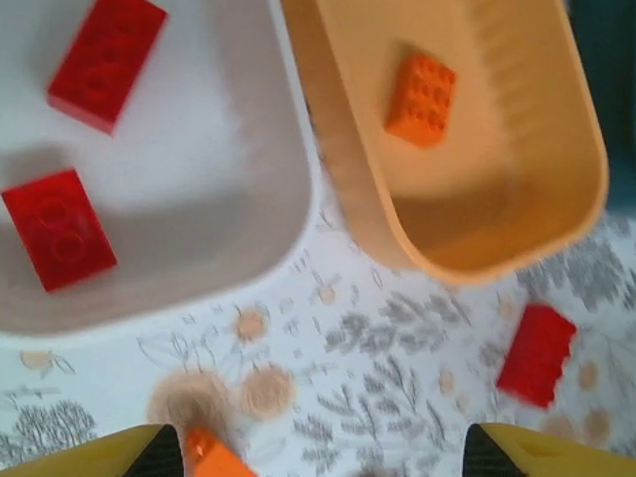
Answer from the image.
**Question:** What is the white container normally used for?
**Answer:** It is normally used for holding or storing things.

**Question:** In order to align with the white tray @ (281,233), should the arm translate left or right?
**Answer:** left

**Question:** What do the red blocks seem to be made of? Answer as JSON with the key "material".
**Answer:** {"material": "plastic"}

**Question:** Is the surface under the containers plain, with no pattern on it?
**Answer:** No, it has a floral pattern on it.

